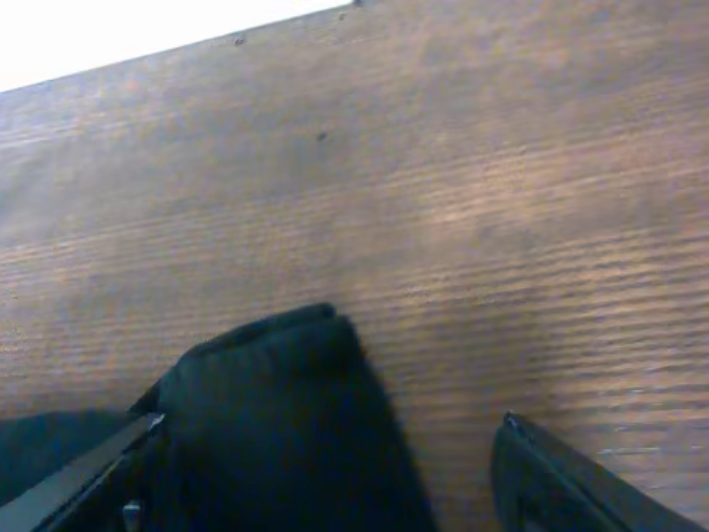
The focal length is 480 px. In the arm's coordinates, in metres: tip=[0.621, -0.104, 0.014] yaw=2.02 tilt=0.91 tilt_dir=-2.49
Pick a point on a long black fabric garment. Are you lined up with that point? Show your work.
Long black fabric garment: at (293, 463)
Spot straight below the gripper: (349, 447)
Gap right in the picture ≈ -0.013 m
Gap up in the picture ≈ -0.004 m
Picture right, in the arm's axes = (cos(yaw), sin(yaw)) = (cos(2.02), sin(2.02)) = (-0.434, 0.901)
Picture up, in the arm's axes = (-sin(yaw), cos(yaw)) = (-0.901, -0.434)
Move = gap right × picture right + gap up × picture up = -0.013 × (-0.434, 0.901) + (-0.004) × (-0.901, -0.434) = (0.009, -0.010) m
New position = tip + move = (0.621, -0.104) + (0.009, -0.010) = (0.630, -0.114) m
Length of the move = √(0.009² + (-0.010)²) = 0.013 m
Lined up (within 0.02 m)? 0.013 < 0.02, so yes
